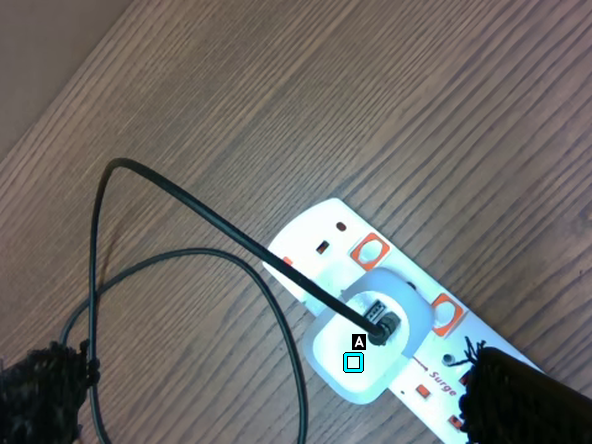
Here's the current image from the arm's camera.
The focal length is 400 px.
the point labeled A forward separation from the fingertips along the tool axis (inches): 3.4
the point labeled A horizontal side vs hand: right
